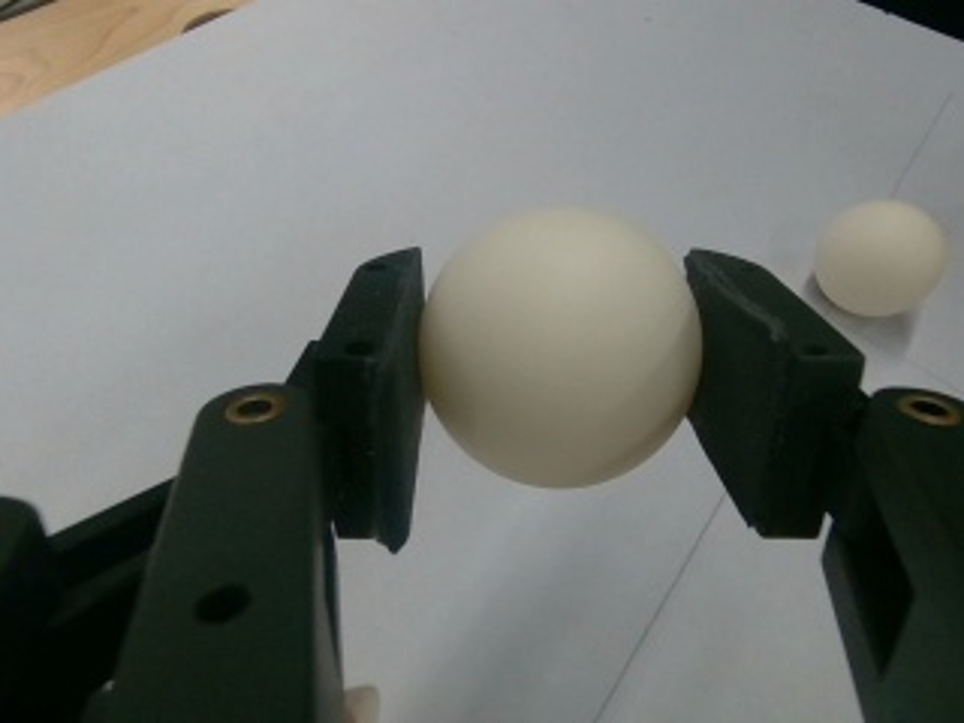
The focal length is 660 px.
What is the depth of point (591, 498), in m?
0.186
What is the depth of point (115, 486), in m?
0.173
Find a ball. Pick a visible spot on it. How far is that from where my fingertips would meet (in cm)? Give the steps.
Where the fingertips would meet: pixel (540, 333), depth ≈ 10.8 cm
Ball: pixel (881, 248), depth ≈ 21.1 cm
Ahead = object depth - fingertip depth = 21.1 - 10.8 = 10.3 cm
Right of the fingertips ≈ 11.5 cm
Down from the fingertips ≈ -3.2 cm
Straight-line distance = √(ahead² + right² + down²) = √(10.3² + 11.5² + (-3.2)²) = 15.8 cm
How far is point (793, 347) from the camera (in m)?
0.080
